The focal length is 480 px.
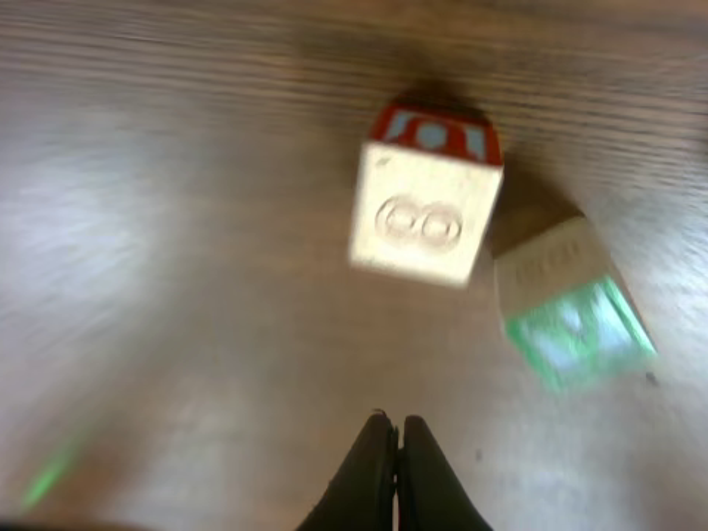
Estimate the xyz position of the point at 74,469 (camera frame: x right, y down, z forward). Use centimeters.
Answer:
(-14.8, 10.9, 26.6)

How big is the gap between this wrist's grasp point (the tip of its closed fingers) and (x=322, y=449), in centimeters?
13.1

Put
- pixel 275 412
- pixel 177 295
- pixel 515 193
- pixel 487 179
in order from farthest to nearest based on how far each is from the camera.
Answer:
pixel 275 412
pixel 177 295
pixel 515 193
pixel 487 179

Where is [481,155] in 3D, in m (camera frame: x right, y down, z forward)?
(0.028, -0.024, 0.102)

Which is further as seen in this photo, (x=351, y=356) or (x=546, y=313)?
(x=351, y=356)

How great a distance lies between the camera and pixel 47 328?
0.663 ft

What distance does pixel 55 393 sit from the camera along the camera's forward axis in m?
0.228

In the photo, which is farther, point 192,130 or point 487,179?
point 192,130

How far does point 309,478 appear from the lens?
230 mm

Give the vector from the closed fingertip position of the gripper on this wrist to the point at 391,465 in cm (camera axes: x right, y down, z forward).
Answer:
(-0.2, -0.3, -2.0)

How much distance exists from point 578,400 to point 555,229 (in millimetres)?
75

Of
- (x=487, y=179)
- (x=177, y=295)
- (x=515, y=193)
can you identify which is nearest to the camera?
(x=487, y=179)

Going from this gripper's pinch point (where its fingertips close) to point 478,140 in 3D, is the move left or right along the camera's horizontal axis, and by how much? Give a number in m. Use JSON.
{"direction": "right", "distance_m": 0.021}

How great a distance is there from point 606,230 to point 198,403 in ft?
0.575

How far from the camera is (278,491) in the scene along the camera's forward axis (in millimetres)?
242

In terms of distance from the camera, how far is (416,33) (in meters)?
0.113

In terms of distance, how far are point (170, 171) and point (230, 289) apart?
4.5cm

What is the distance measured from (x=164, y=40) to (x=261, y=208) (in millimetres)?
51

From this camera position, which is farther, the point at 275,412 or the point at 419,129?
the point at 275,412

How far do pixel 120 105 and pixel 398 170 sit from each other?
0.291 ft

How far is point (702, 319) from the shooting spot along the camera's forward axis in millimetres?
140

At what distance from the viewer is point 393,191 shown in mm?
103

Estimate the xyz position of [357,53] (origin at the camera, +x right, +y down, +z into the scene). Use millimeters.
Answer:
(1, -53, 119)

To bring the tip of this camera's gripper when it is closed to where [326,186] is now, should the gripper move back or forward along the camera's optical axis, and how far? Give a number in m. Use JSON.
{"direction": "forward", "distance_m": 0.047}

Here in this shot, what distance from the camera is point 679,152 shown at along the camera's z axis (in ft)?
0.378

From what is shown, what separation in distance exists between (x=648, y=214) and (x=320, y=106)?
9.4 centimetres

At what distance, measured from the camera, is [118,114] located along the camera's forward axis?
5.58 inches
